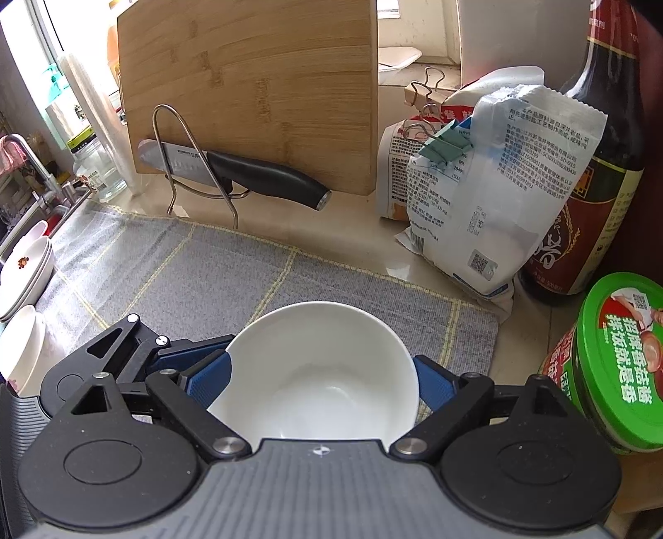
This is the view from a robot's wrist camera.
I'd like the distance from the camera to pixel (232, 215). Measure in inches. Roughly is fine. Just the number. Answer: 13
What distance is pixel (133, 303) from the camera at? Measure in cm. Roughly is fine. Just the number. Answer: 28
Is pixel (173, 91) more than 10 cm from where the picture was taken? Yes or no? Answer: Yes
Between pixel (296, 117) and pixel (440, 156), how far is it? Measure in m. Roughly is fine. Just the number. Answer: 0.11
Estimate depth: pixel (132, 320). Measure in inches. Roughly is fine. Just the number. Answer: 6
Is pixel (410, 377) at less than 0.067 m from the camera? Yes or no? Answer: No
